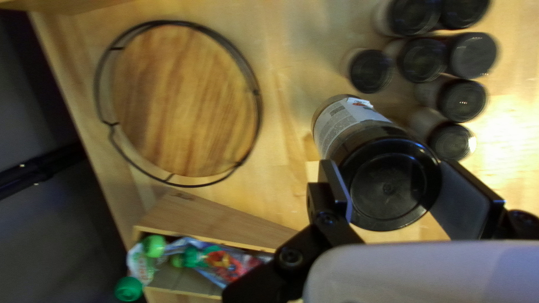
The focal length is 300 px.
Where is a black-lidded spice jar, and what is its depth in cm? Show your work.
Position in the image: (418, 55)
Edges: (415, 38), (415, 82)
Apparent span = 82 - 38 = 44 px
True span ~ 4.3 cm
Distance from the camera = focal length * true span / apparent span = 300 * 4.3 / 44 = 29.3 cm
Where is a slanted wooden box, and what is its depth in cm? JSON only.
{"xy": [184, 216], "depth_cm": 47.1}
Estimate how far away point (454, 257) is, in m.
0.08
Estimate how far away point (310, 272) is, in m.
0.08
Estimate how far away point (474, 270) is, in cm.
7.3
